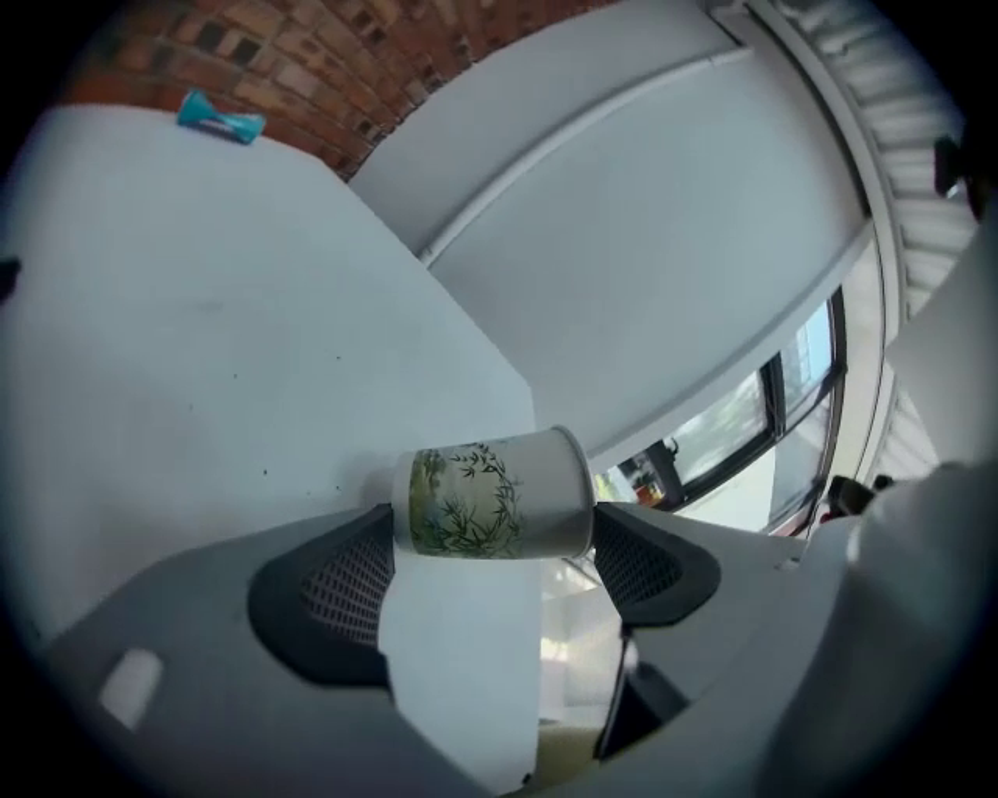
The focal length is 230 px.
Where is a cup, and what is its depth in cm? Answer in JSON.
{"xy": [496, 501], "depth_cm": 6.6}
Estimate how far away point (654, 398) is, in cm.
73.5
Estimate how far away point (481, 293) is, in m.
0.67
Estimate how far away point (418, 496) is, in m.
0.07
